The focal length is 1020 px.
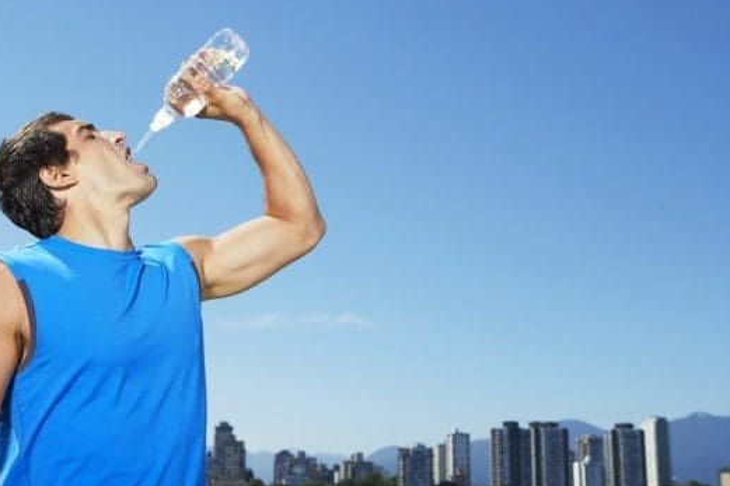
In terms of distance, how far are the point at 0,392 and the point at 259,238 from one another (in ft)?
3.45

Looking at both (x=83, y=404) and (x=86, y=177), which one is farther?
(x=86, y=177)

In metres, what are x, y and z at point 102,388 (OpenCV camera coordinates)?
(-0.58, 0.32, 2.25)

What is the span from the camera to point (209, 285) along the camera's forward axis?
114 inches

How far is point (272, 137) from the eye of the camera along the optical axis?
10.5ft

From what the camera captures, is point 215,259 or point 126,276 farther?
point 215,259

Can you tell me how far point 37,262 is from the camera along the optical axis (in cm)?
232

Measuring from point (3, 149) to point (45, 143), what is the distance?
4.9 inches

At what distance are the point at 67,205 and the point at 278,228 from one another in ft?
2.29

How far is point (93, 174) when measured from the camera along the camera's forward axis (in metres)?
2.68

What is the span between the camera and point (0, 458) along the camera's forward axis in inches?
89.8

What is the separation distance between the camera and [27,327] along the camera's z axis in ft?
7.29

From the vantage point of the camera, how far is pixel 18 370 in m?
2.23

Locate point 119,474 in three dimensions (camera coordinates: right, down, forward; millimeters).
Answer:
(-539, 508, 2235)

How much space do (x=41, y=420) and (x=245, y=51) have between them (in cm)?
236

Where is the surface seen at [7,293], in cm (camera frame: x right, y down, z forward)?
(-78, 11, 222)

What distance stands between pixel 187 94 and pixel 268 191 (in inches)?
21.3

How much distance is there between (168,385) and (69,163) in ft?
2.31

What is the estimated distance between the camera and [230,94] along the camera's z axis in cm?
316

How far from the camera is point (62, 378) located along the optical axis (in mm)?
2214

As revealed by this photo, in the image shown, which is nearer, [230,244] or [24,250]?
[24,250]
